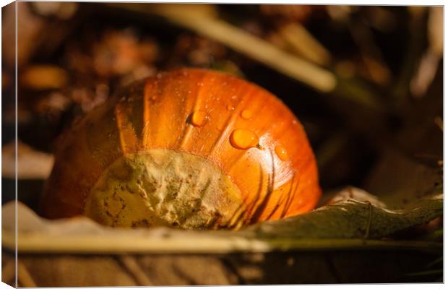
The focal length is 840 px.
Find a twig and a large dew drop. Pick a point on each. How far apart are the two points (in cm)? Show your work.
Twig: pixel (241, 42), depth ≈ 12.8 cm
Large dew drop: pixel (243, 139), depth ≈ 8.3 cm
Difference across the image ≈ 1.5 cm
Depth difference = 12.8 - 8.3 = 4.5 cm
Straight-line distance = sqrt(difference across the image^2 + depth difference^2) = sqrt(1.5^2 + 4.5^2) = 4.7 cm
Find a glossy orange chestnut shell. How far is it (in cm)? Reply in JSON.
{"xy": [193, 131], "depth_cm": 8.2}
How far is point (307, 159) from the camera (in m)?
0.088
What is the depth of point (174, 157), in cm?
8.1
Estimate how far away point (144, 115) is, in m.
0.084
